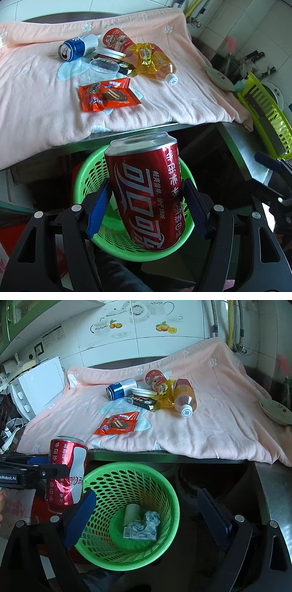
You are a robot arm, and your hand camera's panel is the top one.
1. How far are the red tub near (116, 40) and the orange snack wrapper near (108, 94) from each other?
roughly 25.4 cm
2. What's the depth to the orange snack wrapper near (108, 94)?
Close to 23.3 cm.
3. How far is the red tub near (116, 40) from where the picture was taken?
Close to 33.2 cm.
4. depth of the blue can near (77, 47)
Around 25.5 cm.
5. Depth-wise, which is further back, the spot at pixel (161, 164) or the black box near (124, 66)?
The black box near (124, 66) lies farther out.
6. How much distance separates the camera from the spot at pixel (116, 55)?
Somewhere near 30.8 cm.
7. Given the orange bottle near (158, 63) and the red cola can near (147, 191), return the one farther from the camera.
The orange bottle is farther.
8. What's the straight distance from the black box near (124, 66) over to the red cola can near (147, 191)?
It's about 32.7 cm.
